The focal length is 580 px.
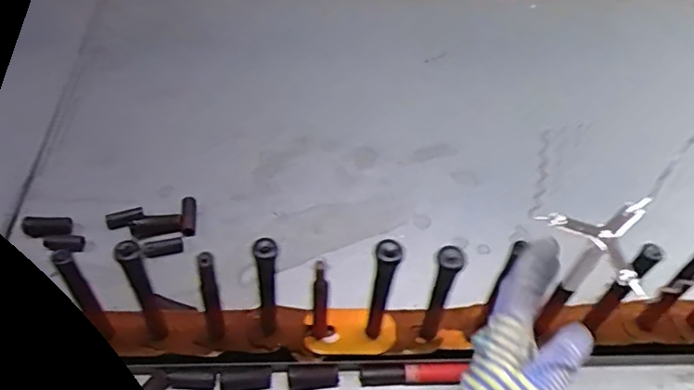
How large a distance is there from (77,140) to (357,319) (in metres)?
0.65

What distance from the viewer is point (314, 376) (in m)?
0.55

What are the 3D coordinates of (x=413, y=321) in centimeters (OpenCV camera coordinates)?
(6.5, 12.4, 56.5)

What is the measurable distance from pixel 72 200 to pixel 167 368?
25.3 centimetres

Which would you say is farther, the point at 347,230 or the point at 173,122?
the point at 173,122

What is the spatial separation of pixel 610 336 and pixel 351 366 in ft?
0.87

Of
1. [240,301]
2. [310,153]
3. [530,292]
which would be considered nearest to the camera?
[530,292]

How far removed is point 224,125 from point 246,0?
0.697 feet

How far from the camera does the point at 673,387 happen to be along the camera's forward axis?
556mm

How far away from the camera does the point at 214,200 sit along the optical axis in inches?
26.81

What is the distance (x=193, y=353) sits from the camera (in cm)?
54.9

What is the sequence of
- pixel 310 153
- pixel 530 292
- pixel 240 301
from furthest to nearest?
pixel 310 153 → pixel 240 301 → pixel 530 292

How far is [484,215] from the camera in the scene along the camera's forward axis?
662 millimetres

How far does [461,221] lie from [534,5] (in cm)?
48.9

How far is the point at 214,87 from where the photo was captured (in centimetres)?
95.9

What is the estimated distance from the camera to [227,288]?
2.007 ft

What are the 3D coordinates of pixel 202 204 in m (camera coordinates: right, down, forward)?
(-0.168, 0.011, 0.671)

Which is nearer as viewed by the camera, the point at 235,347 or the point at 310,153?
the point at 235,347

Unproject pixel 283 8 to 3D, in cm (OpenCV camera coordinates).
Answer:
(-10.9, -31.8, 98.6)

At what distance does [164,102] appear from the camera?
37.54 inches

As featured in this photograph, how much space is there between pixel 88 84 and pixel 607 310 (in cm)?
79.1

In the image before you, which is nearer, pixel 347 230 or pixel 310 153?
pixel 347 230

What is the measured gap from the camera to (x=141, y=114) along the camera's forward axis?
3.195 feet
